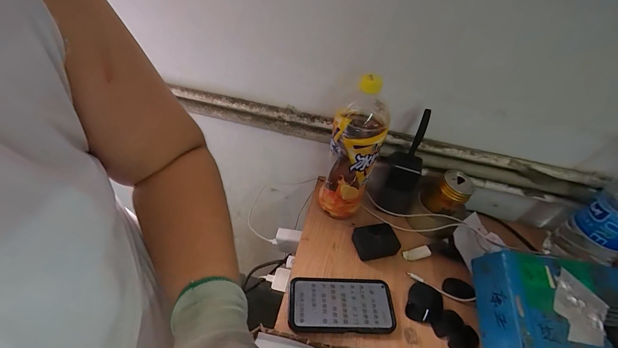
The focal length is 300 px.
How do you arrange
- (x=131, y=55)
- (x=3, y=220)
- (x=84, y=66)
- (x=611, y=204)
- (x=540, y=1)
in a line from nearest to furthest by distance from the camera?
(x=3, y=220)
(x=84, y=66)
(x=131, y=55)
(x=540, y=1)
(x=611, y=204)

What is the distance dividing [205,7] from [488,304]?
2.114 ft

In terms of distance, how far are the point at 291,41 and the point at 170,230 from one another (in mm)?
303

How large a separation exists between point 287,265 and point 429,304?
273 millimetres

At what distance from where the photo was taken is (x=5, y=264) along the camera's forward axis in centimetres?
17.4

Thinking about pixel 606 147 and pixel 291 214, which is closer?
pixel 606 147

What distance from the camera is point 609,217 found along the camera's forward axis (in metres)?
0.486

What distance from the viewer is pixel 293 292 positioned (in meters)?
0.480

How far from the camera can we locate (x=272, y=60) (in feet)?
1.617

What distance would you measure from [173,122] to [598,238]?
2.230 ft

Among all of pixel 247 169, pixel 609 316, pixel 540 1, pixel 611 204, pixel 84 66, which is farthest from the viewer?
pixel 247 169

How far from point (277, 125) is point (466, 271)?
44.4cm

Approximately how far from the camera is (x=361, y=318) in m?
0.459

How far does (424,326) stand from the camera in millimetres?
471

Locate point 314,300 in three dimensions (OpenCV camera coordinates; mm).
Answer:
(8, 200, 472)

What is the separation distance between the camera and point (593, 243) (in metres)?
0.519

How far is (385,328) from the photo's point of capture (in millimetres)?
452

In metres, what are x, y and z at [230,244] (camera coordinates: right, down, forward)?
(-0.077, 0.070, 0.294)

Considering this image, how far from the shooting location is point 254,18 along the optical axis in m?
0.472

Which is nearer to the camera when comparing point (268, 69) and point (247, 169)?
point (268, 69)

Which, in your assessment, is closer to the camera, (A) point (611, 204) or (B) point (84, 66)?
(B) point (84, 66)

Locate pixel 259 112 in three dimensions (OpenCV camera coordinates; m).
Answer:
(-0.098, -0.120, 0.587)

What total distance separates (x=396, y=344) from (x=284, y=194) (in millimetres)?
428
